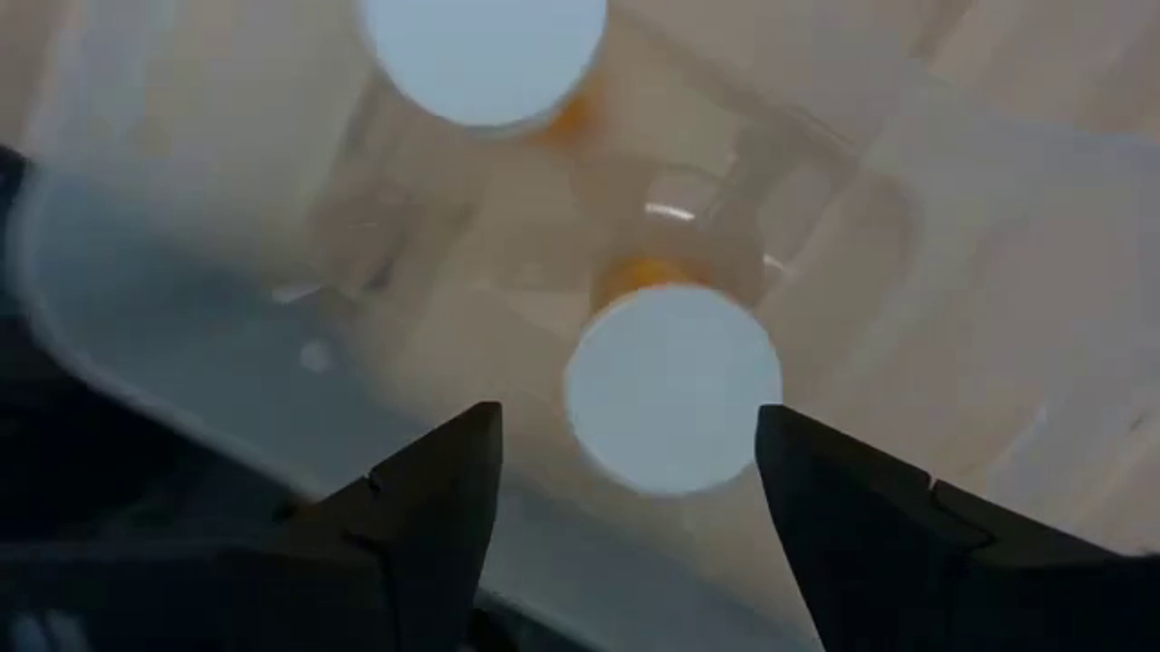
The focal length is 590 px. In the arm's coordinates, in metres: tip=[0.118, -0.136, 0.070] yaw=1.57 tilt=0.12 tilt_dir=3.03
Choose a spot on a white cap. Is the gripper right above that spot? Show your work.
White cap: at (675, 368)
Where the gripper would land: (636, 425)
Gap right in the image ≈ 0.007 m
Gap up in the image ≈ 0.012 m
Image right, in the arm's axes = (cos(yaw), sin(yaw)) = (cos(1.57), sin(1.57)) = (0.001, 1.000)
Image up, in the arm's axes = (-sin(yaw), cos(yaw)) = (-1.000, 0.001)
Move = gap right × image right + gap up × image up = 0.007 × (0.001, 1.000) + 0.012 × (-1.000, 0.001) = (-0.012, 0.007) m
Target = tip + move = (0.118, -0.136) + (-0.012, 0.007) = (0.106, -0.129) m
Length of the move = √((-0.012)² + 0.007²) = 0.014 m
Lined up (within 0.02 m)? 0.014 < 0.02, so yes
